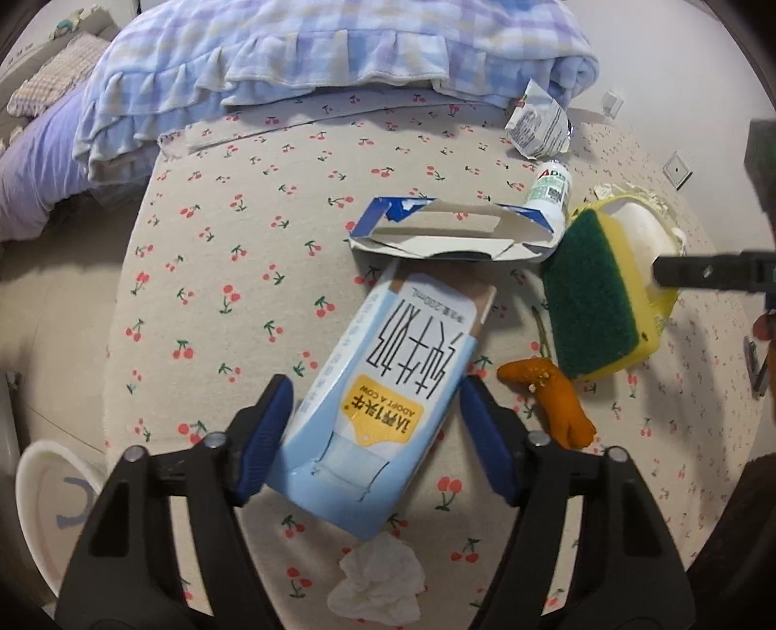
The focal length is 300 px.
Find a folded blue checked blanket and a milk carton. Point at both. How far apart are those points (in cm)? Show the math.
Folded blue checked blanket: pixel (340, 54), depth ≈ 19.5 cm
Milk carton: pixel (388, 388), depth ≈ 10.6 cm
Offset across the image ≈ 25.7 cm
Depth offset = 19.5 - 10.6 = 8.9 cm
Straight-line distance = √(offset across the image² + depth offset²) = √(25.7² + 8.9²) = 27.2 cm
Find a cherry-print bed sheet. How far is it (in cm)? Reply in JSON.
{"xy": [233, 252], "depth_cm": 17.1}
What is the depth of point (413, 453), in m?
0.096
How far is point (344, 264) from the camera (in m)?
0.172
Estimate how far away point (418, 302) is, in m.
0.121
